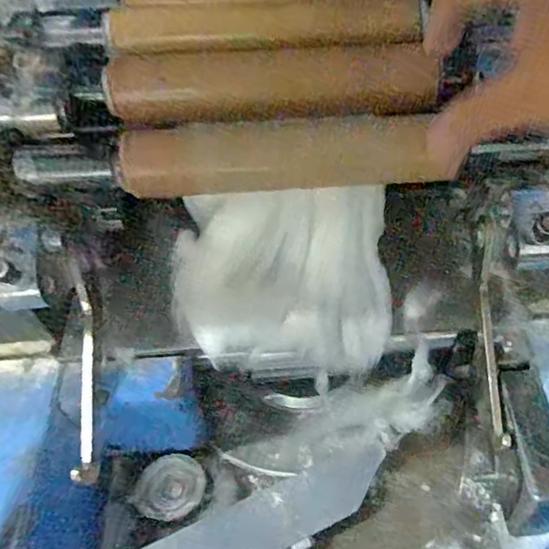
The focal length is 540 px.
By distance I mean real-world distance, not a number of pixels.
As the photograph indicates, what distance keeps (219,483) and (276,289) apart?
13.7 cm

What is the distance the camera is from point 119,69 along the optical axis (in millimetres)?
326

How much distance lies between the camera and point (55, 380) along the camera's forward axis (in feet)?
1.12

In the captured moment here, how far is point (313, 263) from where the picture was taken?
0.34 meters

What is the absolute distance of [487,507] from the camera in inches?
13.40

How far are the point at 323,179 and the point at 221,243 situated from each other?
0.243ft

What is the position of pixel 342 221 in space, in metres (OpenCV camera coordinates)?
(0.044, -0.030, 0.334)

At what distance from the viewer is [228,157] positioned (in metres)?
0.32

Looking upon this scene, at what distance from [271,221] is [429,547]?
232 mm

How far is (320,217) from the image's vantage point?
1.105ft

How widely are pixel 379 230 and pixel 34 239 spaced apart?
18.8 cm

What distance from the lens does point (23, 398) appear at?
331mm

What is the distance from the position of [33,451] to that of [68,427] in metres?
0.02

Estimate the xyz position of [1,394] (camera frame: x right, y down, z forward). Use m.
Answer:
(-0.153, 0.072, 0.334)

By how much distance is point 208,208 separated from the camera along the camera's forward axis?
34.5 centimetres

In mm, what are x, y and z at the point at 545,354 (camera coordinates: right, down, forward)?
(169, 49, 313)

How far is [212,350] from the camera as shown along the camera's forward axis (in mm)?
334
